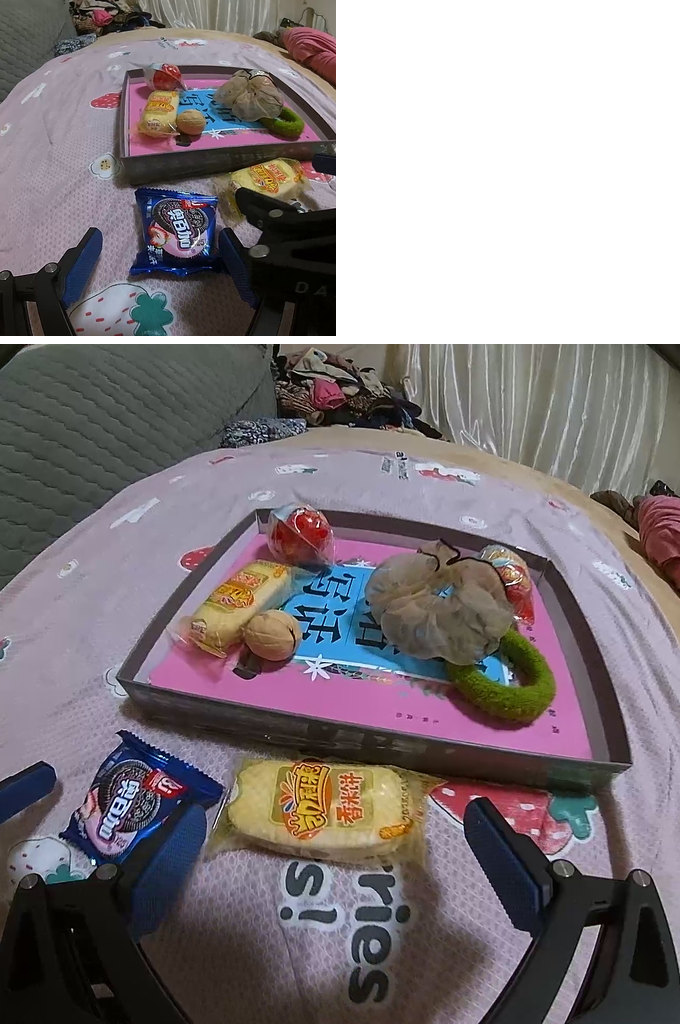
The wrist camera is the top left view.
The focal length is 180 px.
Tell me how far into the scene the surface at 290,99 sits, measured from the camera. ~10.8 in.
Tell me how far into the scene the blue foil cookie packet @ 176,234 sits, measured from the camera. ~4.4 in.
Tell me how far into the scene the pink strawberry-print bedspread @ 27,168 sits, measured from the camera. ~6.9 in.
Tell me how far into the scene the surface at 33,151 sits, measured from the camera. ~7.7 in.
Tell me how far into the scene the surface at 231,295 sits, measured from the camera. ~3.8 in.
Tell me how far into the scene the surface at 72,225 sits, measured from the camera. ~5.2 in.
